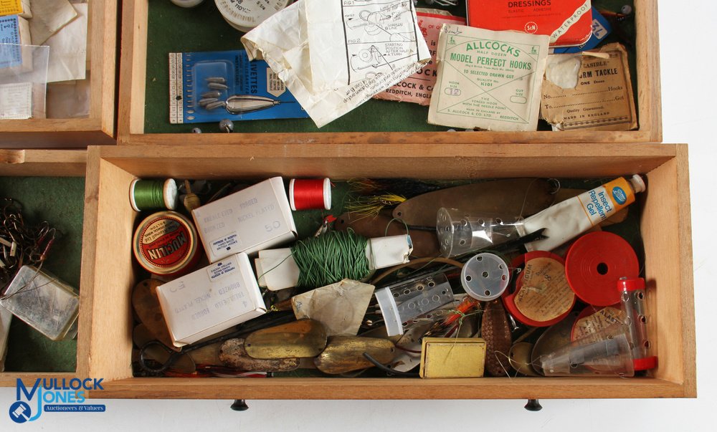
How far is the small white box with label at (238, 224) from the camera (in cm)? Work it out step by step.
Edges: (200, 237), (290, 206)
True size ≈ 6.8 cm
Size in the image = √((290 - 200)² + (237 - 206)²) = 95 px
Focal length ≈ 880 px
Depth = focal length · true size / size in the image = 880 · 6.8 / 95 = 63.0 cm
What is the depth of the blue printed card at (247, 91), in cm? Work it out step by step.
Edges: (169, 120), (308, 115)
True size ≈ 10.1 cm
Size in the image = √((308 - 169)² + (120 - 115)²) = 139 px
Depth = focal length · true size / size in the image = 880 · 10.1 / 139 = 63.9 cm
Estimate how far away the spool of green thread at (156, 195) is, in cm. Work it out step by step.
Edges: (129, 194), (177, 193)
True size ≈ 3.5 cm
Size in the image = √((177 - 129)² + (194 - 193)²) = 48 px
Depth = focal length · true size / size in the image = 880 · 3.5 / 48 = 64.2 cm
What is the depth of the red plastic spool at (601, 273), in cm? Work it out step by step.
Edges: (601, 231), (601, 306)
True size ≈ 5.3 cm
Size in the image = 306 - 231 = 75 px
Depth = focal length · true size / size in the image = 880 · 5.3 / 75 = 62.2 cm
